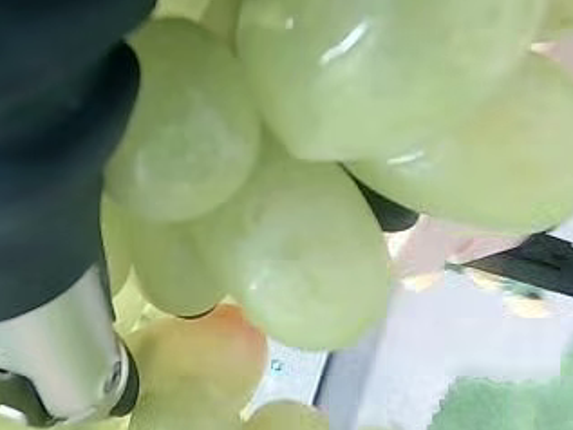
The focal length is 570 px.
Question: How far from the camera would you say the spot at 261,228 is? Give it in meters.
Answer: Around 0.085 meters.

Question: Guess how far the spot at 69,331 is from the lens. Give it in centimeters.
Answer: About 7.3 centimeters.

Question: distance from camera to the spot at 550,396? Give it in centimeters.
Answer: Estimated at 11.3 centimeters.

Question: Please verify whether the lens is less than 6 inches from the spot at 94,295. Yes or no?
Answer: yes

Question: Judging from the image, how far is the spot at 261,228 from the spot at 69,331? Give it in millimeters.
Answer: ~31 millimeters

